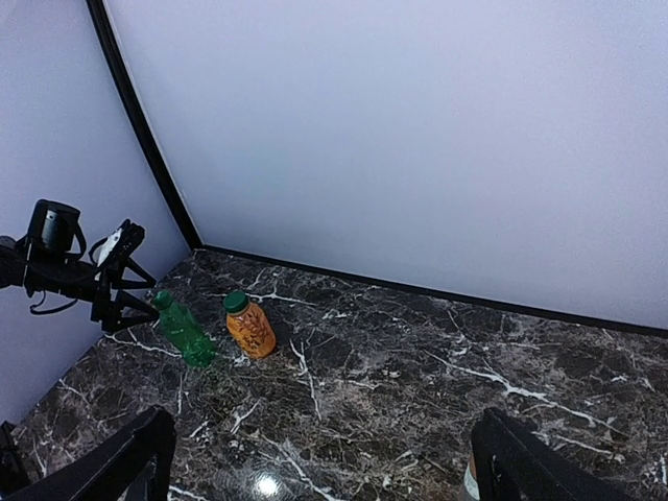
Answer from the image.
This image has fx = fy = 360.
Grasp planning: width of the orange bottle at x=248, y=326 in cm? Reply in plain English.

roughly 6.5 cm

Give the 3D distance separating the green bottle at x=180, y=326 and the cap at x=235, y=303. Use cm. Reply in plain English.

About 10.5 cm apart.

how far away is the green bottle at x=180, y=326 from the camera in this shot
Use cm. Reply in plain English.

About 53.7 cm from the camera.

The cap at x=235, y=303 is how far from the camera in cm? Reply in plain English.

Approximately 53.2 cm.

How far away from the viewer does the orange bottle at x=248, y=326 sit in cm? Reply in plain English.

Its depth is about 54.1 cm.

